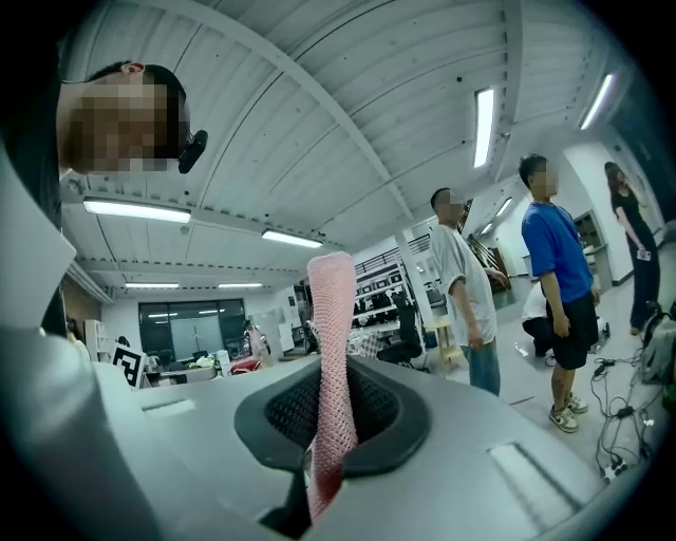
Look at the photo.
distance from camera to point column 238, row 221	6.7 ft
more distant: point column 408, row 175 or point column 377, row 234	point column 377, row 234
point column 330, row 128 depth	4.2 ft
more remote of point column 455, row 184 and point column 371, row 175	point column 455, row 184
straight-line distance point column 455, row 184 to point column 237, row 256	15.8 ft
